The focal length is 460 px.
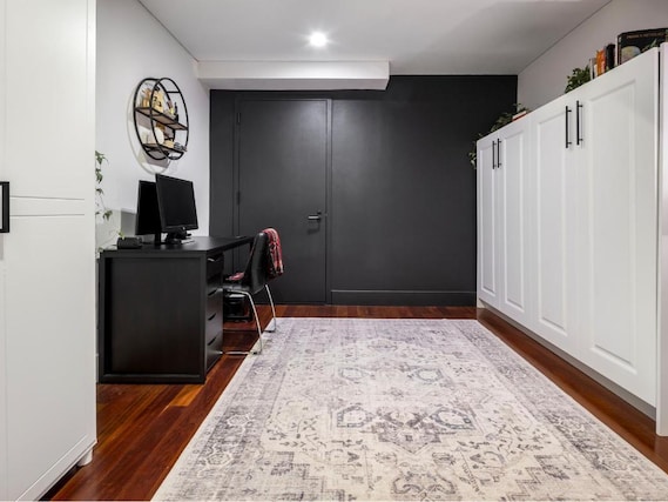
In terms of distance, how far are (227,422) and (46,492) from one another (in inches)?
29.4

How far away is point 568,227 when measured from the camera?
2788mm

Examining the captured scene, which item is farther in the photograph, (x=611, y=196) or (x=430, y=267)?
(x=430, y=267)

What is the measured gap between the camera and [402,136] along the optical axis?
5.02m

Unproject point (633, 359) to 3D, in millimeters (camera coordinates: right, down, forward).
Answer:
(1395, 503, 2142)

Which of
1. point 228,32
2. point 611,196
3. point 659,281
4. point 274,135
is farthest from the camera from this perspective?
point 274,135

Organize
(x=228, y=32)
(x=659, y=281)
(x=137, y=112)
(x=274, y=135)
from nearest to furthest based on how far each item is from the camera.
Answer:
(x=659, y=281) → (x=137, y=112) → (x=228, y=32) → (x=274, y=135)

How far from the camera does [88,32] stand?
172 centimetres

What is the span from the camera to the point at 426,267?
5069mm

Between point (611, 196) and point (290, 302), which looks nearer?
point (611, 196)

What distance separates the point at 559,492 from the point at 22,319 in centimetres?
179

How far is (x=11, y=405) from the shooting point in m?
1.32

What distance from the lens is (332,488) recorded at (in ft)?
5.16

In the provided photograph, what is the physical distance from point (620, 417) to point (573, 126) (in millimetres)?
1615

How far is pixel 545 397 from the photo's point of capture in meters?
2.39

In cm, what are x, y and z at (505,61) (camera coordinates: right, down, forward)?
(169, -187, 455)

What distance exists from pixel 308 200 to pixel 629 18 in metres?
3.17

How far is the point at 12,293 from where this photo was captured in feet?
4.36

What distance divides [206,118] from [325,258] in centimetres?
196

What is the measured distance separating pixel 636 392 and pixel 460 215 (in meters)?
3.11

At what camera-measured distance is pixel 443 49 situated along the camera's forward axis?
13.9 feet

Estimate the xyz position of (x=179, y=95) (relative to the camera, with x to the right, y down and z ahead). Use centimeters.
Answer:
(-136, -136, 406)

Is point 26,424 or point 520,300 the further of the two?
point 520,300
